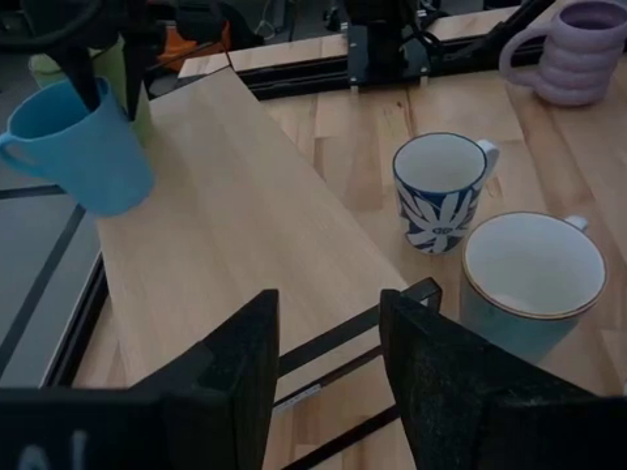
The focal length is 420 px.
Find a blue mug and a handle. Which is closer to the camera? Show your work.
Blue mug: at (69, 145), depth ≈ 31.7 cm
Handle: at (525, 77), depth ≈ 57.3 cm
Compare the depths: 31.7 < 57.3
Closer: blue mug
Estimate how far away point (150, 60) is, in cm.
33.7
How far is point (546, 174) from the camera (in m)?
0.496
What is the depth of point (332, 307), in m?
0.271
